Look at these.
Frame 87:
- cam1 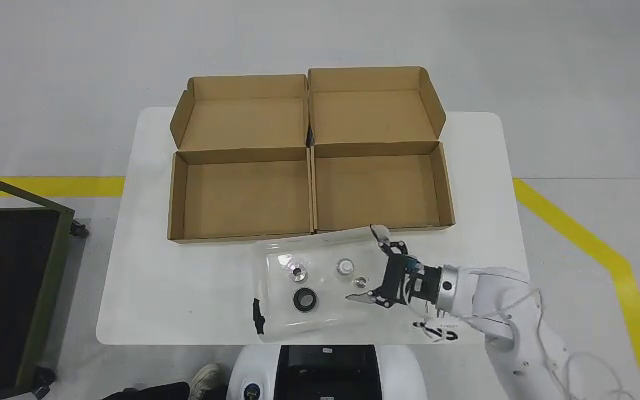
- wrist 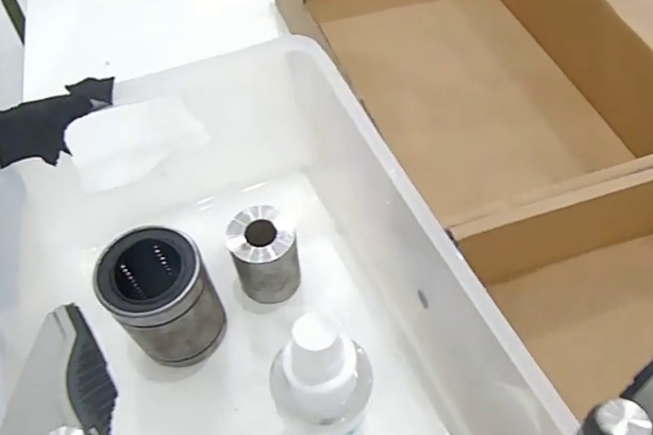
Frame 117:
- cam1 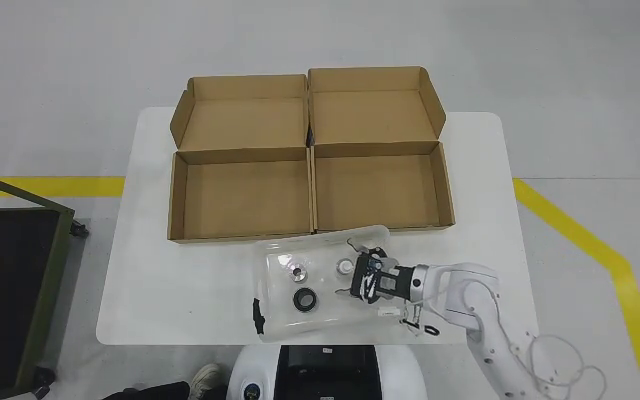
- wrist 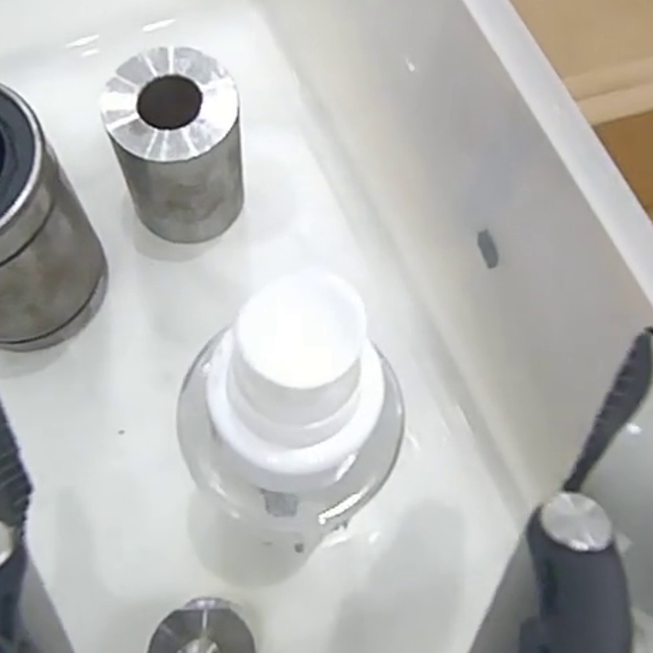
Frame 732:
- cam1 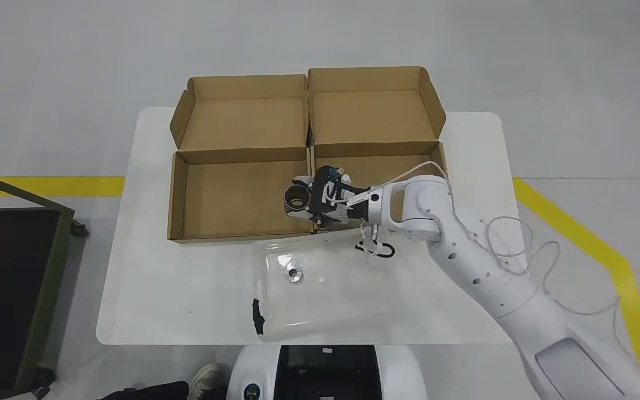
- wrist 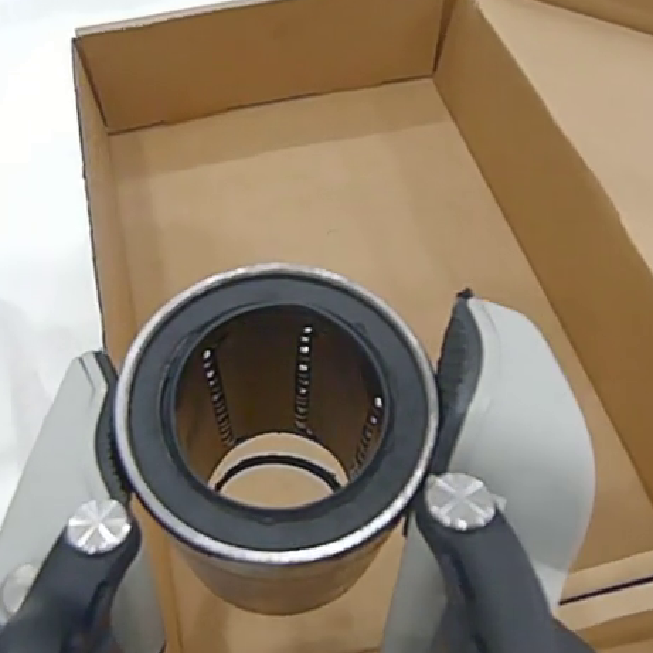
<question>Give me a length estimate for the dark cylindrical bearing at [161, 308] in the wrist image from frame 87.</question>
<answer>Best guess, 7.8 centimetres.</answer>
